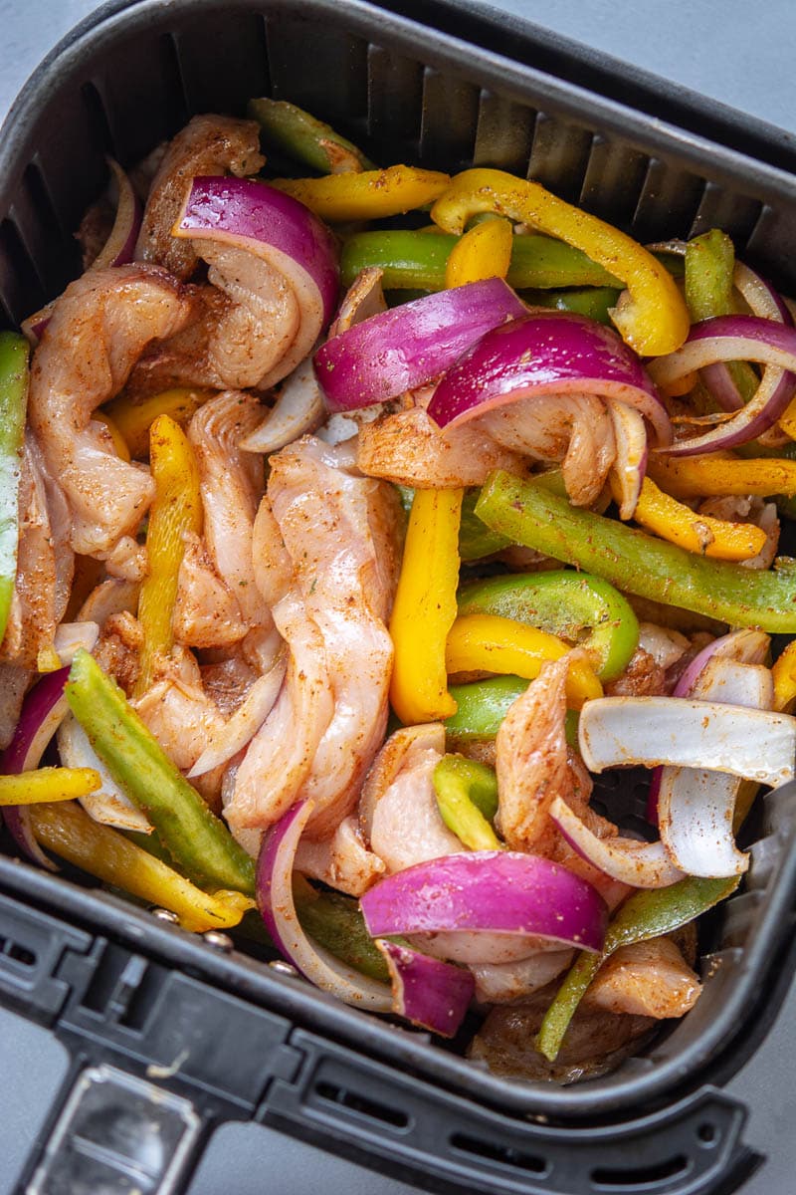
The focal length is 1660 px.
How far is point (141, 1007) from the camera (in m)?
0.369
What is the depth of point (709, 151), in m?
0.414
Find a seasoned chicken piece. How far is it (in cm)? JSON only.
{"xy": [323, 637], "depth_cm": 43.8}
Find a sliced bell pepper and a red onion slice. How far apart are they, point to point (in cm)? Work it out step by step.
Sliced bell pepper: pixel (436, 252), depth ≈ 46.0 cm
Red onion slice: pixel (487, 898), depth ≈ 40.5 cm
Offset across the image ≈ 16.9 cm
Depth offset = 46.0 − 40.5 = 5.5 cm
Straight-line distance = √(offset across the image² + depth offset²) = √(16.9² + 5.5²) = 17.8 cm
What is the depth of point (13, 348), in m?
0.439
